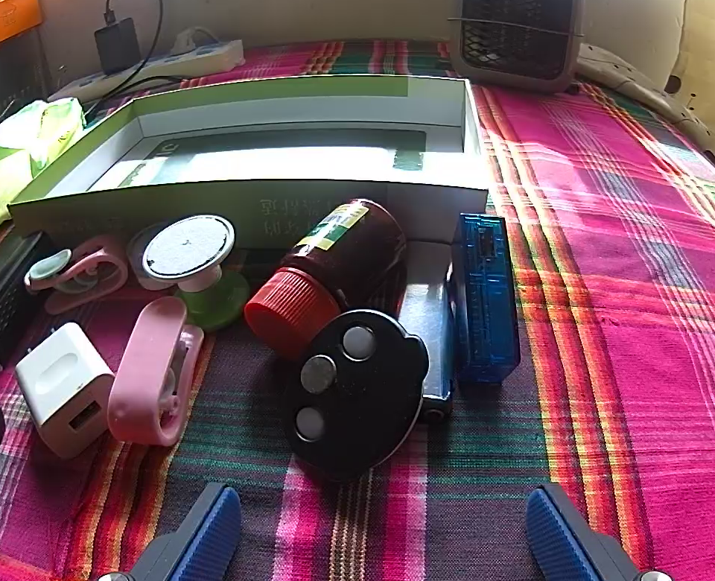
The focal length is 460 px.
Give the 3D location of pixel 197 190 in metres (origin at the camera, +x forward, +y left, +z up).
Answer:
(0.178, 0.065, 0.043)

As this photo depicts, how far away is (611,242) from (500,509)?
15.0 centimetres

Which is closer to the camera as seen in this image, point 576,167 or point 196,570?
point 196,570

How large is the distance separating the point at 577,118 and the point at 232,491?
369 millimetres

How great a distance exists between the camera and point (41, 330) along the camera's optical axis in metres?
0.173

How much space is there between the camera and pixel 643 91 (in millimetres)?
392

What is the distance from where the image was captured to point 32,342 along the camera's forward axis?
168 millimetres

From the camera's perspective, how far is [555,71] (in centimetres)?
35.2

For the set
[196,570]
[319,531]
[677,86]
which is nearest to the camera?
[196,570]

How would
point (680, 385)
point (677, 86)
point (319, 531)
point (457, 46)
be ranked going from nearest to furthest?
1. point (319, 531)
2. point (680, 385)
3. point (457, 46)
4. point (677, 86)

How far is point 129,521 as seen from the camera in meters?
0.110

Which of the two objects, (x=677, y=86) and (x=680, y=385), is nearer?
(x=680, y=385)

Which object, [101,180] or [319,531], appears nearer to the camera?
[319,531]

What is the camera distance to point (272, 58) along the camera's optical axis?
490 mm

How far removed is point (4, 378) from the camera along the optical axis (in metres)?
0.153

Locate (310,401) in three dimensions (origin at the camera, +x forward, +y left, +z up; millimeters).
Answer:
(124, 13, -31)

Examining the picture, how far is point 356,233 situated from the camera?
0.497 feet

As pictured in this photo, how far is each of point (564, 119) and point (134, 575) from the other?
1.265 feet

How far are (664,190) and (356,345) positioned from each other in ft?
0.810

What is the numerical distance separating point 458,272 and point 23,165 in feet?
0.916

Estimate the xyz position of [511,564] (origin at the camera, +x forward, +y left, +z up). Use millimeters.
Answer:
(97, -40, -69)

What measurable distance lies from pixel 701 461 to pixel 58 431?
0.690 feet

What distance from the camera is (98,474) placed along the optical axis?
4.77 inches
